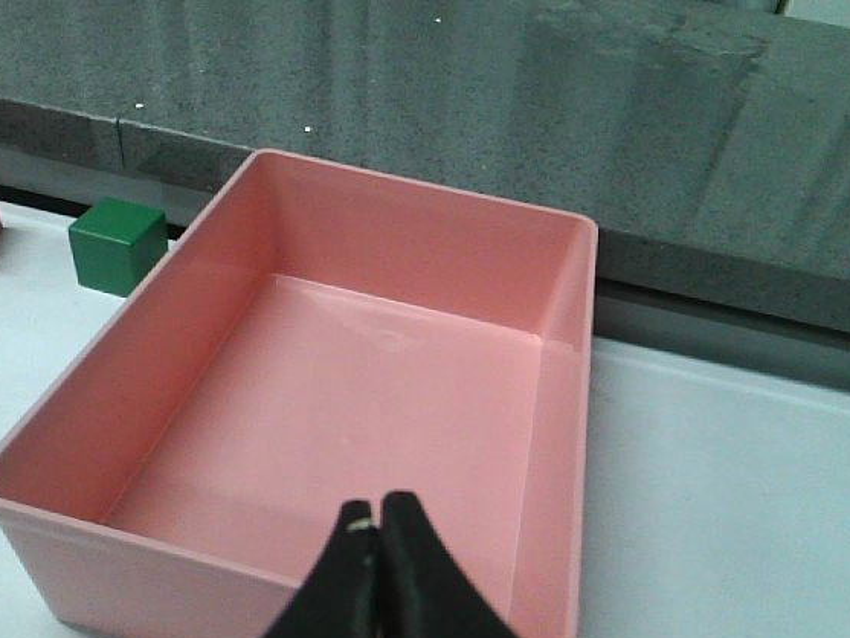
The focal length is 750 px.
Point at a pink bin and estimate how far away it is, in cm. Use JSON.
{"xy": [351, 335], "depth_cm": 53.9}
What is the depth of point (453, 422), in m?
0.485
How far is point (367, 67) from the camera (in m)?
0.683
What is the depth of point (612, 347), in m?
0.567
